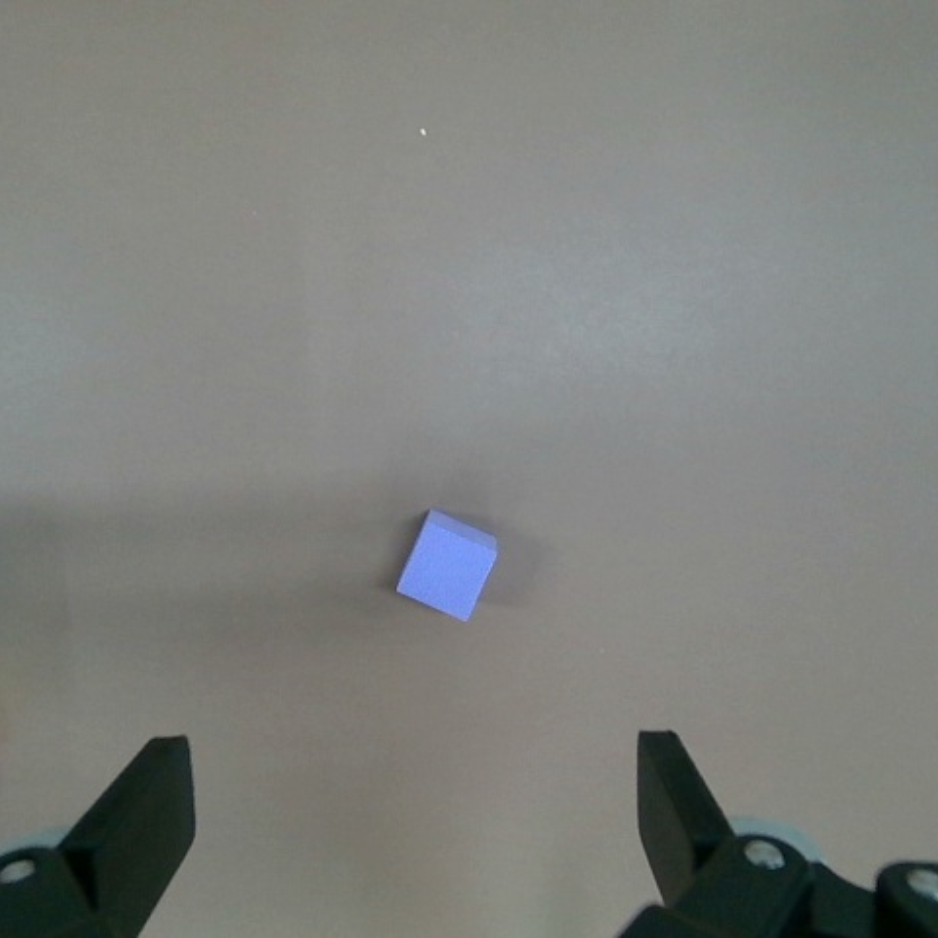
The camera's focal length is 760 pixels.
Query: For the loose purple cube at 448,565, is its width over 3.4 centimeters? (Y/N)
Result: Y
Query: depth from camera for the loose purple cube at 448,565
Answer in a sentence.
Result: Along the camera's viewing axis, the loose purple cube at 448,565 is 22.9 inches out.
